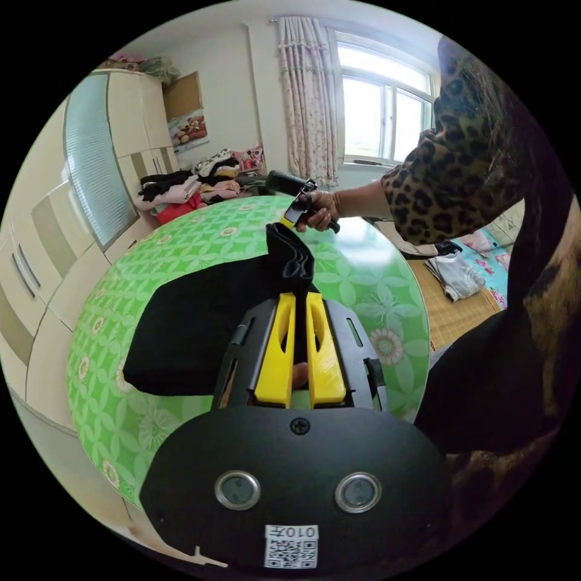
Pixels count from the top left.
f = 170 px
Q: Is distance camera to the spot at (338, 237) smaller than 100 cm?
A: yes
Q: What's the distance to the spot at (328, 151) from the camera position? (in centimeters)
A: About 155.2 cm.
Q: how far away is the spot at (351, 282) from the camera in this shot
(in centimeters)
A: That's 35.5 cm.
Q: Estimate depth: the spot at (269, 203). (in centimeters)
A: 73.7 cm from the camera.
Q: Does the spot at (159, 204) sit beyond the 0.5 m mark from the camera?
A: yes
